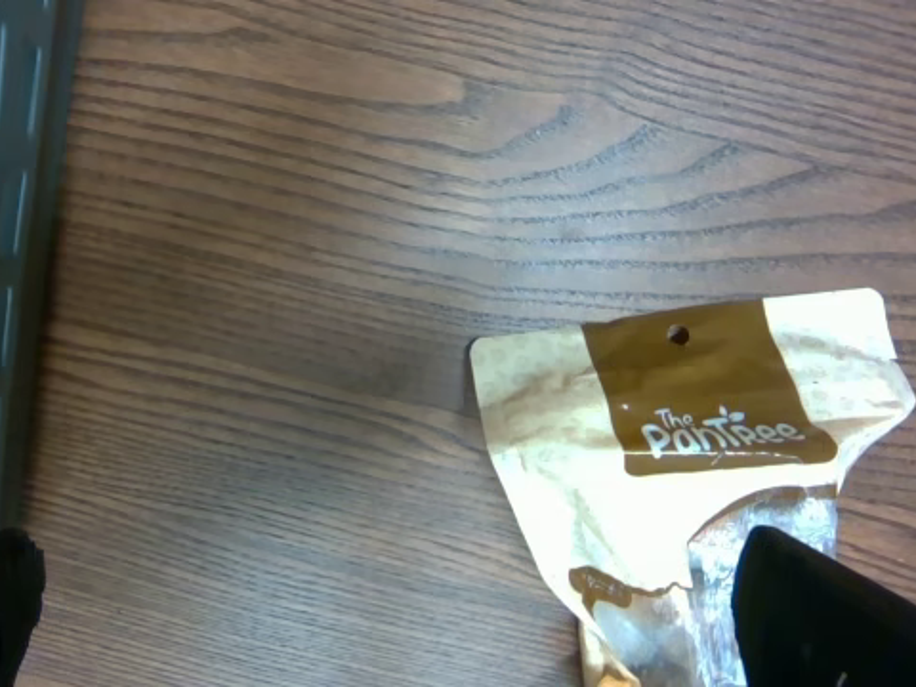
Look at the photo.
> State whether the packet appears left or right of the gripper.
[a] right
[b] left
a
> how far do I still have to push forward to be even with the packet
[a] 45.7 cm
[b] 10.9 cm
[c] 22.3 cm
b
